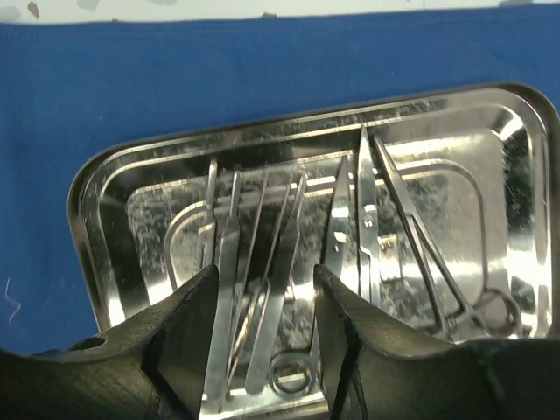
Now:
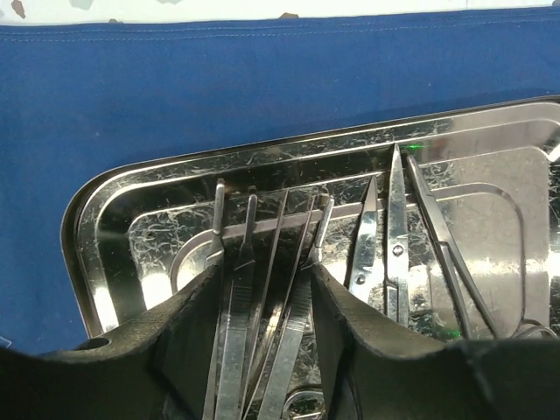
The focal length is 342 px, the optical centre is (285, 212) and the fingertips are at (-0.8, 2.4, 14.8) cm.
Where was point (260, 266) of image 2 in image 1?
[245, 236]
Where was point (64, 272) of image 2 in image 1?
[70, 242]
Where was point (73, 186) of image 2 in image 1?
[78, 163]
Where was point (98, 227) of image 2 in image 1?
[100, 201]
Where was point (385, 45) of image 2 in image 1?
[352, 41]
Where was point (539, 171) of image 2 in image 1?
[493, 151]
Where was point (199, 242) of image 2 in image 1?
[190, 214]
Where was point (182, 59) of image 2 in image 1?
[175, 53]
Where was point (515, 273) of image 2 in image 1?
[476, 244]
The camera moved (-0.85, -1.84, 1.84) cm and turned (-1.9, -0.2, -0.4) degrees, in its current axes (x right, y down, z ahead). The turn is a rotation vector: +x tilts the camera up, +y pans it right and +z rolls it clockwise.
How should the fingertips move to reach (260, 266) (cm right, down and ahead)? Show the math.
Same point in image 1: (245, 236)
Lens distortion: small
Corrected for the turn = (245, 236) rotated by (1.9, 0.2, 0.4) degrees = (246, 224)
Disparity in y = 224 - 266 = -42 px
Pixels from centre = 224 - 212 = 12 px
Depth = (focal length · move down - pixels from centre · move ahead) / disparity = (342 · (-1.84) - 12 · 1.84) / (-42) = (-629.28 - 22.08) / (-42) = -651.36 / (-42) = 15.5 cm
Right of the camera = (x - centre x) · depth / focal length = (260 - 285) · 15.5 / 342 = -1.1 cm
Down from the camera = (y - centre y) · depth / focal length = (266 - 212) · 15.5 / 342 = 2.4 cm
Offset = (right, down, depth) - fingertips = (-1.1, 2.4, 15.5) - (-0.8, 2.4, 14.8) = (-0.3, 0.0, 0.7) cm
Between the fingers? yes
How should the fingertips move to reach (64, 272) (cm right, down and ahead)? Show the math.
Same point in image 1: (70, 242)
Lens distortion: small
Corrected for the turn = (70, 242) rotated by (1.9, 0.2, 0.4) degrees = (72, 229)
Disparity in y = 229 - 272 = -43 px
Pixels from centre = 229 - 212 = 17 px
Depth = (focal length · move down - pixels from centre · move ahead) / disparity = (342 · (-1.84) - 17 · 1.84) / (-43) = (-629.28 - 31.28) / (-43) = -660.56 / (-43) = 15.4 cm
Right of the camera = (x - centre x) · depth / focal length = (64 - 285) · 15.4 / 342 = -10.0 cm
Down from the camera = (y - centre y) · depth / focal length = (272 - 212) · 15.4 / 342 = 2.7 cm
Offset = (right, down, depth) - fingertips = (-10.0, 2.7, 15.4) - (-0.8, 2.4, 14.8) = (-9.2, 0.3, 0.6) cm
Between the fingers? no
